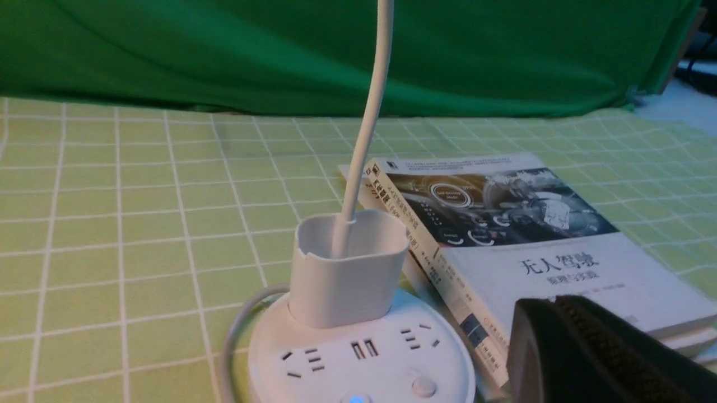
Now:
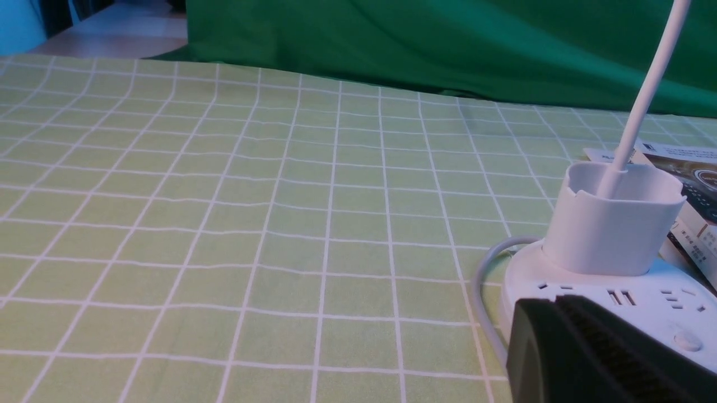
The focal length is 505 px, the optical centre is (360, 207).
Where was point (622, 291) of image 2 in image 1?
[364, 340]
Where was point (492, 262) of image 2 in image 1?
[245, 320]
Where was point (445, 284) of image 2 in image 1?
[189, 364]
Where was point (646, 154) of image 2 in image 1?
[389, 174]
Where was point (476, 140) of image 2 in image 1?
[232, 166]
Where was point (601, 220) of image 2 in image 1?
[334, 279]
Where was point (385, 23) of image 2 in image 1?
[110, 34]
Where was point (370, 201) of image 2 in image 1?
[99, 267]
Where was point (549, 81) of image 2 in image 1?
[304, 92]
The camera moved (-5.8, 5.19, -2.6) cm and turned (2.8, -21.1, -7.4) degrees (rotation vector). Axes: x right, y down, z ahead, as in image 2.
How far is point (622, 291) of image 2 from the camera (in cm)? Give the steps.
Match in image 1: (364, 340)
Lens distortion: small
Corrected for the turn = (364, 340) rotated by (-2.8, 21.1, 7.4) degrees = (539, 389)
Disparity in y = 389 - 291 = 98 px
Pixels from centre = 389 - 207 = 182 px
Depth = (focal length × move down - pixels from centre × move ahead) / disparity = (505 × 5.19 - 182 × (-2.6)) / 98 = (2620.95 - (-473.2)) / 98 = 3094.15 / 98 = 31.6 cm
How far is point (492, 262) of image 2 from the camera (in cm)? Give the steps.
Match in image 1: (245, 320)
Lens distortion: small
Corrected for the turn = (245, 320) rotated by (-2.8, 21.1, 7.4) degrees = (418, 340)
Disparity in y = 340 - 262 = 78 px
Pixels from centre = 340 - 207 = 133 px
Depth = (focal length × move down - pixels from centre × move ahead) / disparity = (505 × 5.19 - 133 × (-2.6)) / 78 = (2620.95 - (-345.8)) / 78 = 2966.75 / 78 = 38.0 cm
